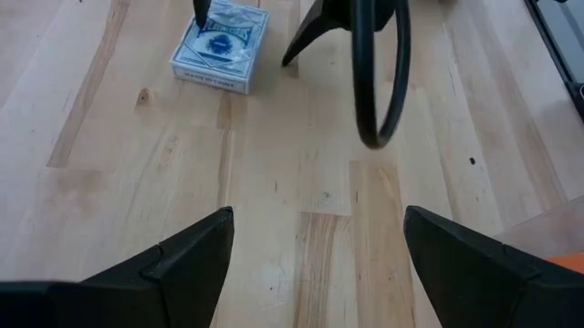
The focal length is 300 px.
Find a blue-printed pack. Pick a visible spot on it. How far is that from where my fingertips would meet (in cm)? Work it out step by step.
Where the fingertips would meet: at (322, 218), depth ≈ 11.0 cm
Blue-printed pack: at (215, 53), depth ≈ 24.8 cm
Forward = object depth - fingertip depth = 24.8 - 11.0 = 13.8 cm
Right of the fingertips ≈ -7.7 cm
Down from the fingertips ≈ -11.5 cm
Distance = sqrt(forward^2 + right^2 + down^2) = sqrt(13.8^2 + (-7.7)^2 + (-11.5)^2) = 19.5 cm
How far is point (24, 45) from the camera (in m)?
0.239
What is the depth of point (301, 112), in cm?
26.0
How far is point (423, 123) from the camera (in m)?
0.280
